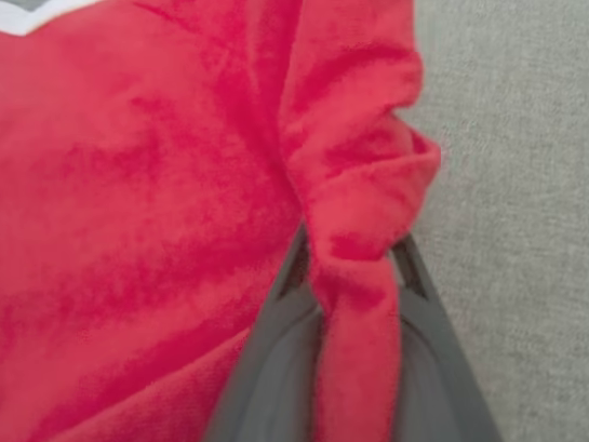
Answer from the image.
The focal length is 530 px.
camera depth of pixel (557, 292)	13.2 centimeters
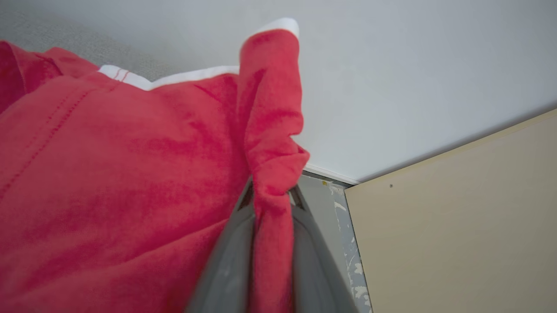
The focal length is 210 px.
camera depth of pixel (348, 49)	37.4 centimeters
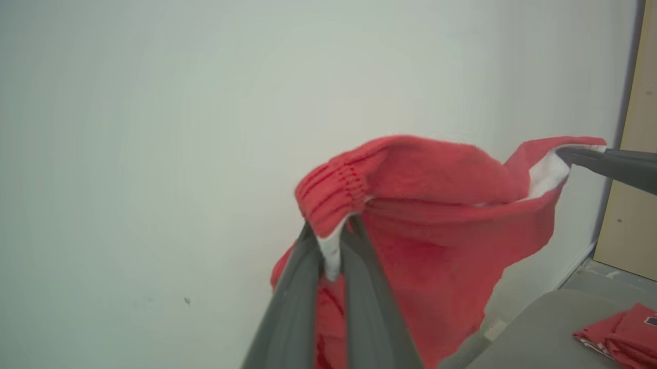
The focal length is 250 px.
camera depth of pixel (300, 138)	29.8 centimeters
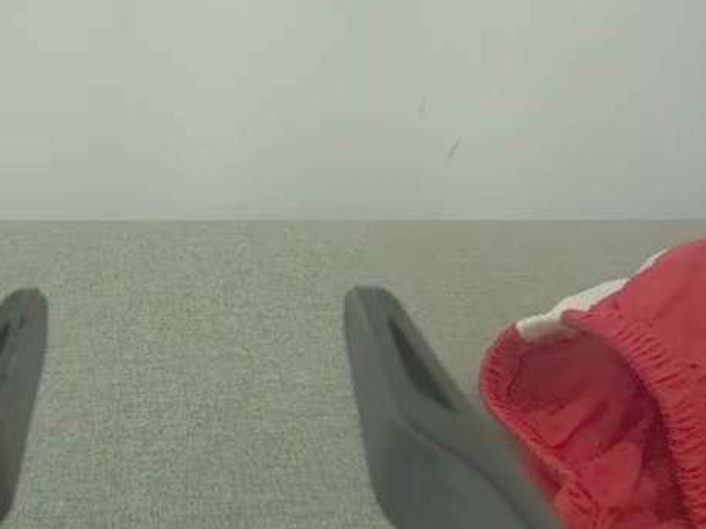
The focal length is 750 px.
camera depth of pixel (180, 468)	26.0 centimeters
